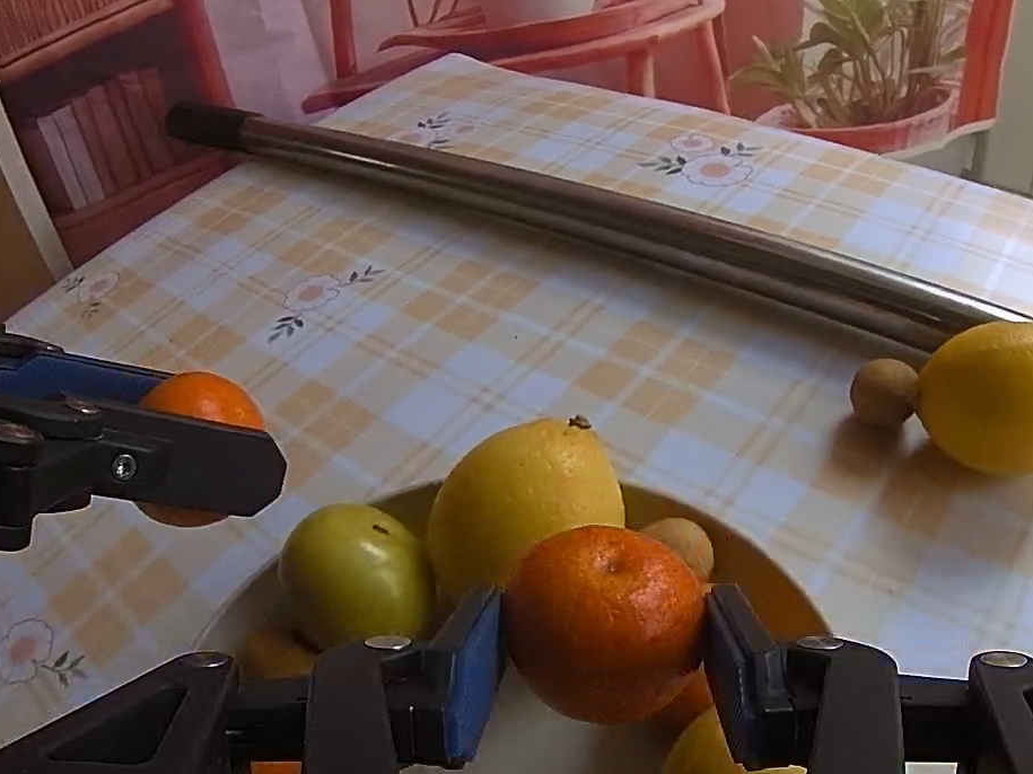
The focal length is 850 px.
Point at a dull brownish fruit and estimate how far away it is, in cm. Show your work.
Pixel: (884, 390)
Edges: (878, 427), (888, 358)
Span in the image = √((888 − 878)² + (427 − 358)²) = 70 px
True span ≈ 2.5 cm
Distance from the camera = focal length × true span ÷ span in the image = 850 × 2.5 ÷ 70 = 30.4 cm
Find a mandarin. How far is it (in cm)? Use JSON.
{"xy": [602, 615], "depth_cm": 12.9}
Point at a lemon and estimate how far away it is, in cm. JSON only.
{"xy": [1004, 396], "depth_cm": 25.6}
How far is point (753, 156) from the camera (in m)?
0.483
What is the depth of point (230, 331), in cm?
40.0
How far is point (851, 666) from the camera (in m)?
0.091
